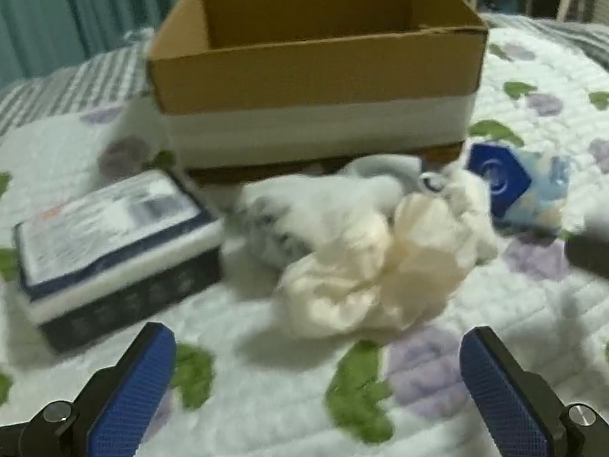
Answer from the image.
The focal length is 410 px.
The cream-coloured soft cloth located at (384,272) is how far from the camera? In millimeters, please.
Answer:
approx. 175 millimeters
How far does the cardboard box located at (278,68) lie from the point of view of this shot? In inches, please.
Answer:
approx. 8.9 inches
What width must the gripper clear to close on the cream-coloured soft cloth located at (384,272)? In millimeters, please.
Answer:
approx. 59 millimeters
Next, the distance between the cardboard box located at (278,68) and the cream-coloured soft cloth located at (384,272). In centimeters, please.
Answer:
approx. 13.3 centimeters
